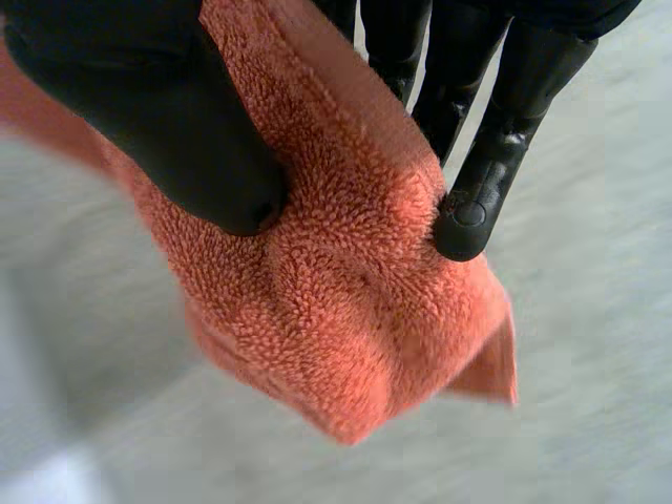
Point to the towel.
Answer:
(347, 305)

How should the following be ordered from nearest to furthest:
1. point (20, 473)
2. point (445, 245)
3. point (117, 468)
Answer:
point (445, 245)
point (20, 473)
point (117, 468)

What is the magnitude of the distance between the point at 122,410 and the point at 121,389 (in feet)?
0.082

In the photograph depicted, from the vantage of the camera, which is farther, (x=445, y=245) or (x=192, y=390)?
(x=192, y=390)

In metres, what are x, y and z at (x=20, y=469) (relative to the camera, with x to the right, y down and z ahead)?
(-0.320, 0.227, 0.422)

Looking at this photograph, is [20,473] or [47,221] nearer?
[20,473]

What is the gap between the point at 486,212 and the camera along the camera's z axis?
11.9cm

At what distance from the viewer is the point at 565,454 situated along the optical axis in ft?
1.663

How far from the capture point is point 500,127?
12.5cm

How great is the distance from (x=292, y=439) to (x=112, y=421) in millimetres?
220

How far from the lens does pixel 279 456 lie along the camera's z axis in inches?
19.73

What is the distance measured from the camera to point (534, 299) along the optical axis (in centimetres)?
52.8

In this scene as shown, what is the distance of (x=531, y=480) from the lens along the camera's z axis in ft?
1.650

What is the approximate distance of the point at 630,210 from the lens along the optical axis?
0.542 meters

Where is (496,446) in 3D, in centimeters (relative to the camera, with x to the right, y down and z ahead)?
(20.2, 24.5, 50.7)

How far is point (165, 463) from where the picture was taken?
49.7 cm

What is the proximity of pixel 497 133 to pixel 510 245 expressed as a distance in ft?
1.478

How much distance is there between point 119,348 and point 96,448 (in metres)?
0.122
